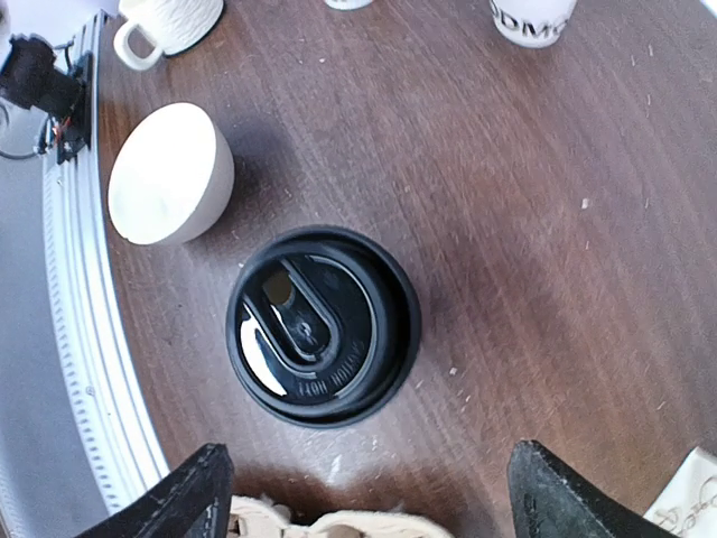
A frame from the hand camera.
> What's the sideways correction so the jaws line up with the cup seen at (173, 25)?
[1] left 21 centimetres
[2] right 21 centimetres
1
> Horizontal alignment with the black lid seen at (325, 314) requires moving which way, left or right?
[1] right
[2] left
2
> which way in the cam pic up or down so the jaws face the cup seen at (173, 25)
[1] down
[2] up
2
